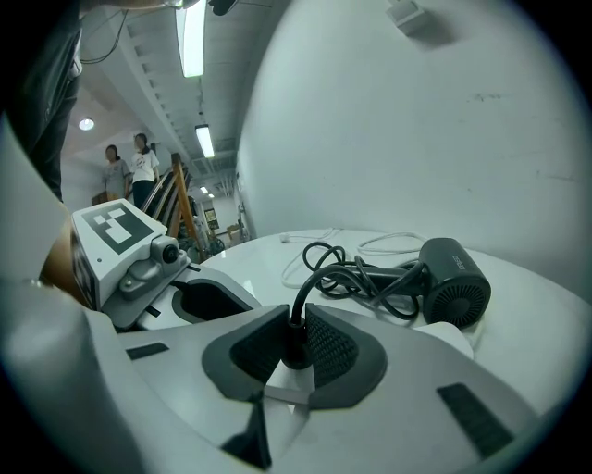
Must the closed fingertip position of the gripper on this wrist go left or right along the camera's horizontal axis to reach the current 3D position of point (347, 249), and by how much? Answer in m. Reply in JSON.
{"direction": "right", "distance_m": 0.138}

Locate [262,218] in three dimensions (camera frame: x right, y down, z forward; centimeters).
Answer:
(-51.3, -26.3, 201.5)

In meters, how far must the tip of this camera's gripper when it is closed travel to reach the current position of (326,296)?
0.118

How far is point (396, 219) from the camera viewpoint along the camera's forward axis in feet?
1.167

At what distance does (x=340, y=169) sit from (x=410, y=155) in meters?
0.261

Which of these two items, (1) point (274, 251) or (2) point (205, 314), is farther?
(1) point (274, 251)

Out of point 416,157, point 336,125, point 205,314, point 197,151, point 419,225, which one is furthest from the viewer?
point 197,151

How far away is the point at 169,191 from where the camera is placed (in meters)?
1.745

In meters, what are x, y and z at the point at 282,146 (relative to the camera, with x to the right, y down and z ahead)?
(-0.098, -0.609, 0.848)

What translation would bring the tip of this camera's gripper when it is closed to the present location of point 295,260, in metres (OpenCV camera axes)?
(0.003, 0.008, 0.245)

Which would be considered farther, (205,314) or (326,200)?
(326,200)

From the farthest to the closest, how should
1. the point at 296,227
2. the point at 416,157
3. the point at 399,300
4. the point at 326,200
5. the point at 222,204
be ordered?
the point at 222,204 → the point at 296,227 → the point at 326,200 → the point at 416,157 → the point at 399,300

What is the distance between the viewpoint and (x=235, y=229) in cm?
410.7

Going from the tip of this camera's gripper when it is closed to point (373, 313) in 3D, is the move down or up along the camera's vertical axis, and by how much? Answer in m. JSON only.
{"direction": "down", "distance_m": 0.044}

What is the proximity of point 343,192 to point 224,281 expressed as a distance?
1.670 ft

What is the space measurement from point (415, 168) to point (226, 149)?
12.234ft

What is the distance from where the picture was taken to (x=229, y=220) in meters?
4.076

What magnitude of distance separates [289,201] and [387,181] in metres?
0.738

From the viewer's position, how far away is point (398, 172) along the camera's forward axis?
308 mm

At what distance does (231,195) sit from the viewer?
4.031 meters

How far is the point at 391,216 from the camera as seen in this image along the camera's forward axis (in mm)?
366

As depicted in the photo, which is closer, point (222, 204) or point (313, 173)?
point (313, 173)

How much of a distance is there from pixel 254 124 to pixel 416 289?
5.832 ft

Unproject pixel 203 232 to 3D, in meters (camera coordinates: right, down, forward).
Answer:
(-2.305, -0.098, 3.090)

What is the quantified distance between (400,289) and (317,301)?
0.376 feet

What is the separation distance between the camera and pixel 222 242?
3.921m

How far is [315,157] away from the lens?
0.593 metres
